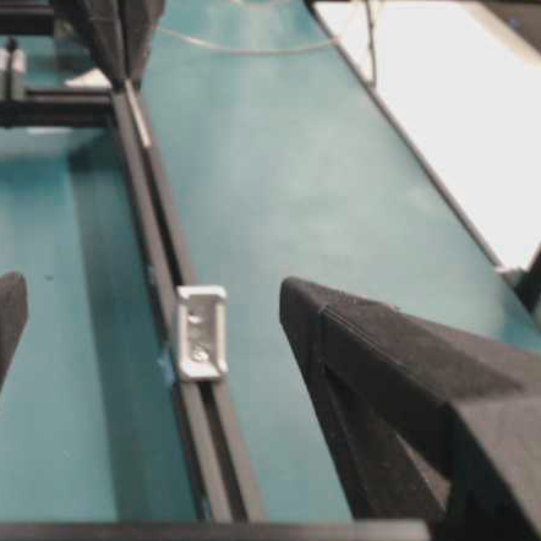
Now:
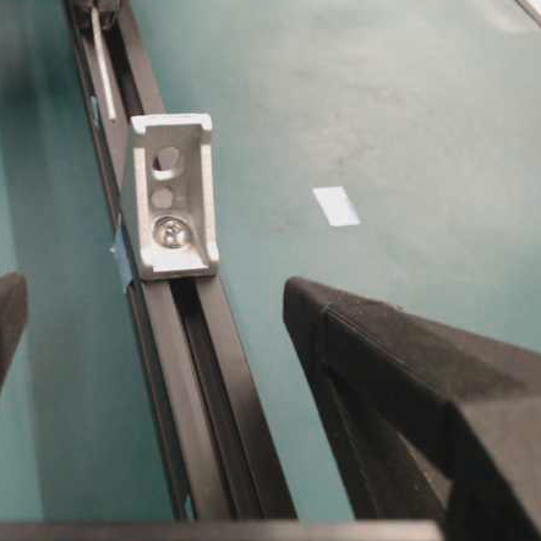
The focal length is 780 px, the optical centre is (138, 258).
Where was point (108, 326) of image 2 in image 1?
[155, 411]
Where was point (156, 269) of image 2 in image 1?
[189, 375]
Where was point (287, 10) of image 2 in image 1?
[277, 196]
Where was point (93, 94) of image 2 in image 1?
[151, 265]
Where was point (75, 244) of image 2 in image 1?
[133, 357]
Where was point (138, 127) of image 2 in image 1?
[181, 294]
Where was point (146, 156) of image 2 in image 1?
[185, 309]
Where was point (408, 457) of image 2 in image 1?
on the gripper
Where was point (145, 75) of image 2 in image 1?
[182, 252]
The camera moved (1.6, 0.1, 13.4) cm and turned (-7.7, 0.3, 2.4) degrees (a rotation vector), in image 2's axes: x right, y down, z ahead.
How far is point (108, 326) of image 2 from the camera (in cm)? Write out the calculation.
Same point in image 1: (155, 411)
Lens distortion: small
Corrected for the turn = (155, 411) rotated by (7.7, -0.3, -2.4) degrees = (155, 304)
Shift in x = 155 − 108 = 47 px
Pixels from centre = 155 − 138 = 17 px
Depth = (focal length × move right − pixels from centre × move ahead) / shift = (780 × 1.6 − 17 × 13.4) / 47 = (1248 − 227.8) / 47 = 1020.2 / 47 = 21.7 cm
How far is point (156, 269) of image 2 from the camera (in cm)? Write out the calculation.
Same point in image 1: (189, 375)
Lens distortion: small
Corrected for the turn = (189, 375) rotated by (7.7, -0.3, -2.4) degrees = (187, 267)
Shift in x = 187 − 156 = 31 px
Pixels from centre = 187 − 138 = 49 px
Depth = (focal length × move right − pixels from centre × move ahead) / shift = (780 × 1.6 − 49 × 13.4) / 31 = (1248 − 656.6) / 31 = 591.4 / 31 = 19.1 cm
